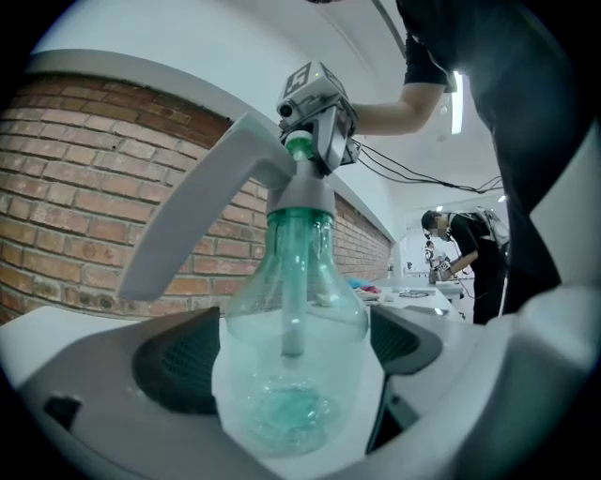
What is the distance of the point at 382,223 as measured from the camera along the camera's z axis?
1.51 m

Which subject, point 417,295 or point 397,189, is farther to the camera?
point 397,189

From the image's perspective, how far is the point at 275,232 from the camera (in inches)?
4.40

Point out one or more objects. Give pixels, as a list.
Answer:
- see-through plastic spray bottle (296, 314)

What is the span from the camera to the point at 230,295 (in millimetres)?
391

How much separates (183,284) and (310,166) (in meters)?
0.41

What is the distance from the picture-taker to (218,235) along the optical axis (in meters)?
0.39

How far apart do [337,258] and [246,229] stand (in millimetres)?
633

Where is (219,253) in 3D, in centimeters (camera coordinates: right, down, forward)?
(-23.5, 4.2, 38.7)

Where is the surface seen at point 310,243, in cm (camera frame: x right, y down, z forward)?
(0.9, 0.3, 10.4)

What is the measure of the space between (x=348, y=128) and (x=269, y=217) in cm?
15.9

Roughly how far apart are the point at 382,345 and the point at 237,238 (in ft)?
1.48

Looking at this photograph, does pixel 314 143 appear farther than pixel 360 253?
No

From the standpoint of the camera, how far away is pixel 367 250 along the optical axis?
1413 mm

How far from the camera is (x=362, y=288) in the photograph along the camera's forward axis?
29.79 inches

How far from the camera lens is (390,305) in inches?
19.60

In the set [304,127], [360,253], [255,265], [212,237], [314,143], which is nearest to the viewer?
[314,143]

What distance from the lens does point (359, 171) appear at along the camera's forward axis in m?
1.08
